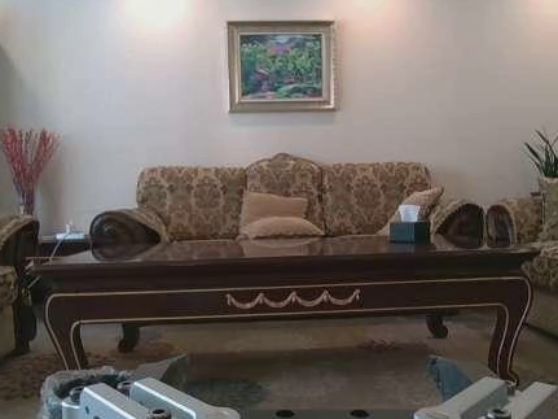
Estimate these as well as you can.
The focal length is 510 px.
line length the spot at pixel (377, 70) to the spot at pixel (515, 252) (cm) = 248
depth to the spot at pixel (269, 370) (cm) = 208
closer to viewer the spot at pixel (515, 252) vs the spot at pixel (377, 70) = spot at pixel (515, 252)
the spot at pixel (256, 301) z-depth (cm) = 172
the spot at pixel (431, 84) depth from viewpoint (cm) = 391
the spot at pixel (400, 71) depth estimate (cm) = 390
the spot at pixel (342, 152) distance to camera (cm) = 390
